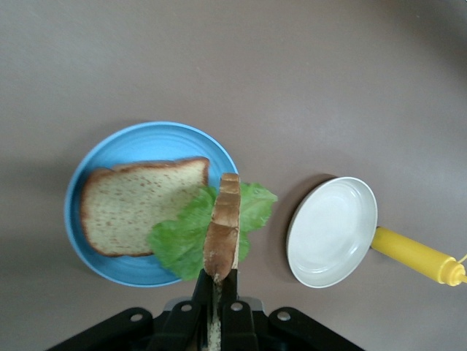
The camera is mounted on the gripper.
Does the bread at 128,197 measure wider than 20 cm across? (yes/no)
No.
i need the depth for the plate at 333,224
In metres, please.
Around 0.502 m.
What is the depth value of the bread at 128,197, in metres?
Around 0.310 m.
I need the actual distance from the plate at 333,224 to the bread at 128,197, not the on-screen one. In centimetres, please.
Around 35.3 cm.
